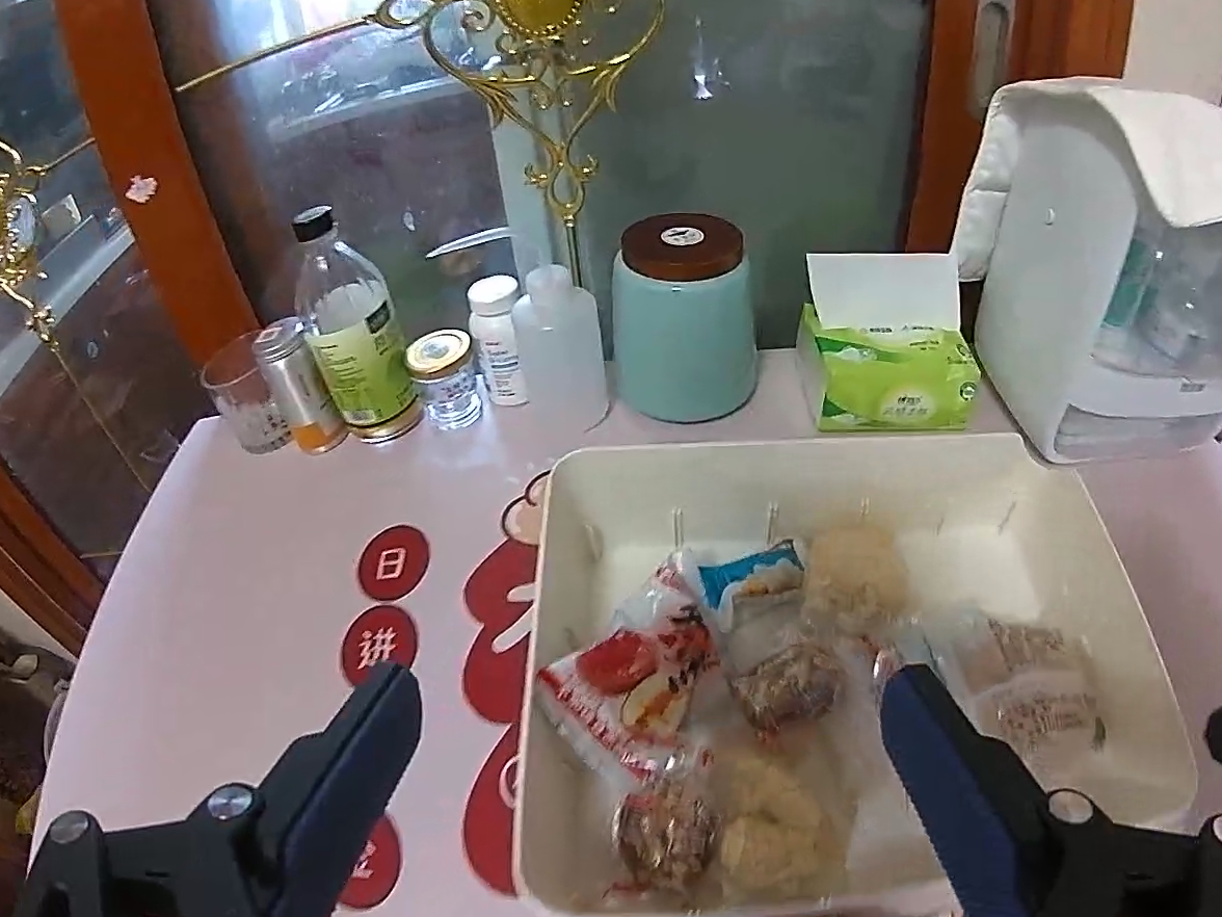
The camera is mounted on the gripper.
### the white bin at column 1116, row 586 vs the green tissue box at column 887, row 368, which is further away
the green tissue box

### What's the depth of the teal jar at column 685, row 326 in this frame, in cm?
42.4 cm

### how far away is the white covered appliance at column 1137, row 316 from the camera in this shot
(Unit: cm)
34.7 cm

### Give me the longest visible dimension of the teal jar at column 685, row 326. (Unit: cm)
16.1 cm

### Not the length, the width: how wide is the teal jar at column 685, row 326, in cm?
10.1 cm

